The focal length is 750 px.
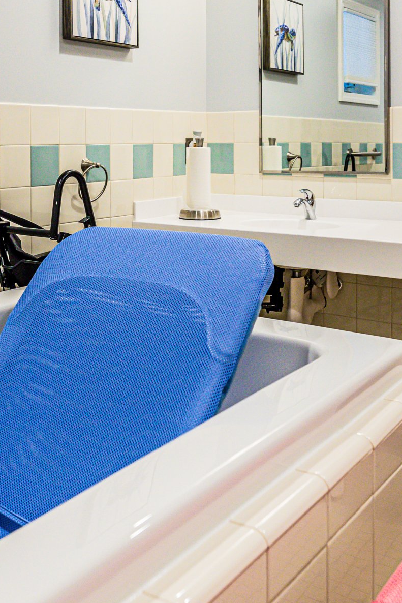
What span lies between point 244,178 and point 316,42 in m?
0.69

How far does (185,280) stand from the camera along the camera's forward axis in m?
1.46

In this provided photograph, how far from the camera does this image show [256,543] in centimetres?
96

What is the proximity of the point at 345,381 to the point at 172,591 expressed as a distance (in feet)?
1.95

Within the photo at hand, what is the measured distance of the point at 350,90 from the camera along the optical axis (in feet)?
10.0

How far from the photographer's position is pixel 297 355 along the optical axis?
1.64m

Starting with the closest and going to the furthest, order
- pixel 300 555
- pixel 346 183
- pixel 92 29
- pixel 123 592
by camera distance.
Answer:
pixel 123 592 < pixel 300 555 < pixel 92 29 < pixel 346 183

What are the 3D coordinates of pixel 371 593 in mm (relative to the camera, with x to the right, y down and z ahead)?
(258, 436, 1303)

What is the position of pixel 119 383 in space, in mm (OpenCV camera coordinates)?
(-149, 138, 1386)

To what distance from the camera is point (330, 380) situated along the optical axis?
1.36 m

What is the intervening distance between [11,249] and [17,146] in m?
0.45

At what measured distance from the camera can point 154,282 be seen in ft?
4.85

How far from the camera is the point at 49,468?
136 centimetres

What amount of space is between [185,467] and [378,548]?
0.46 metres

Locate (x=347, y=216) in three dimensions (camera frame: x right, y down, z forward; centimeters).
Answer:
(60, -37, 317)

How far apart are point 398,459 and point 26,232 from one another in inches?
49.5

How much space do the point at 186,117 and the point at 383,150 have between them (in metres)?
0.88

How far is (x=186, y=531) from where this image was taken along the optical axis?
94 cm

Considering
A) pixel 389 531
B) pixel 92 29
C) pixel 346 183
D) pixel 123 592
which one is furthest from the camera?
pixel 346 183

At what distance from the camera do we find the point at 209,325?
138cm

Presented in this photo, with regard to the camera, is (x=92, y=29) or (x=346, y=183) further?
(x=346, y=183)

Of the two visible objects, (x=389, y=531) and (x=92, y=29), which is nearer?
(x=389, y=531)

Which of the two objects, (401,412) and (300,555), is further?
(401,412)
